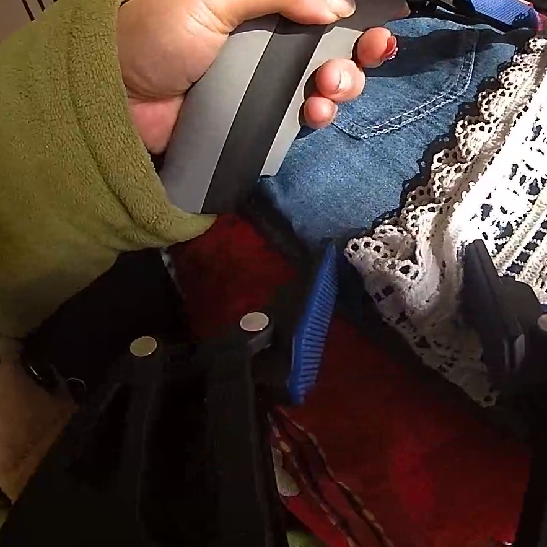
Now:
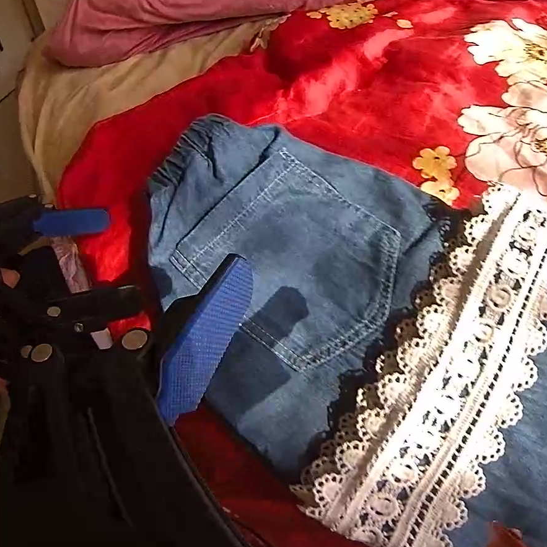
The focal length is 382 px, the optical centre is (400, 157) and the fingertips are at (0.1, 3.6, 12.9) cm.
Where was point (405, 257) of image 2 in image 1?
[485, 43]
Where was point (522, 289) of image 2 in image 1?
out of view
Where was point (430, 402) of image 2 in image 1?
[517, 154]
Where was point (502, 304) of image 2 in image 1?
out of view
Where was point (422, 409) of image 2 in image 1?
[508, 161]
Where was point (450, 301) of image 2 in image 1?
[533, 65]
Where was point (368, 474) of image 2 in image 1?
[443, 237]
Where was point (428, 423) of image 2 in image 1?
[515, 180]
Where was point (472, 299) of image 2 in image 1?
out of view
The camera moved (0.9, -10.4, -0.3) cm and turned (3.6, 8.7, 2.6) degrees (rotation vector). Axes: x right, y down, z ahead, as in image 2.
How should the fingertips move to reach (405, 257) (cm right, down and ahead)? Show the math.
Same point in image 1: (485, 43)
Lens distortion: small
With the camera's turn undone = (485, 43) rotated by (-3.6, -8.7, -2.6) degrees = (420, 68)
Shift in y = 68 - 257 = -189 px
Pixels from centre = 68 - 157 = -89 px
Depth = (focal length · move down - pixels from centre · move ahead) / shift = (382 · (-10.4) - (-89) · (-0.3)) / (-189) = (-3972.8 - 26.7) / (-189) = -3999.5 / (-189) = 21.2 cm
Right of the camera ≈ 0.3 cm
Down from the camera ≈ 5.7 cm
Offset = (right, down, depth) - fingertips = (0.3, 5.7, 21.2) - (0.1, 3.6, 12.9) = (0.2, 2.1, 8.3) cm
If I closed now, would that point be between the fingertips? no
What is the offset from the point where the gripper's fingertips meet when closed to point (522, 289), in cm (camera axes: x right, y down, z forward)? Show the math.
Same point in image 1: out of view, so can't triangulate
Depth by eye ≈ 17.7 cm
Right of the camera ≈ 6.2 cm
Down from the camera ≈ 6.7 cm
Offset = (right, down, depth) - fingertips = (6.2, 6.7, 17.7) - (0.1, 3.6, 12.9) = (6.1, 3.1, 4.8) cm
If I closed now, would that point be between the fingertips? no
